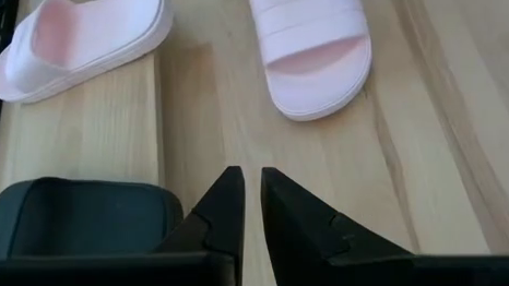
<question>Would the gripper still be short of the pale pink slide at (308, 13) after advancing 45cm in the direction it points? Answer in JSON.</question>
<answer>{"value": false}</answer>
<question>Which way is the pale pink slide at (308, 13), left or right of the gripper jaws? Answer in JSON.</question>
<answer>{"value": "right"}</answer>
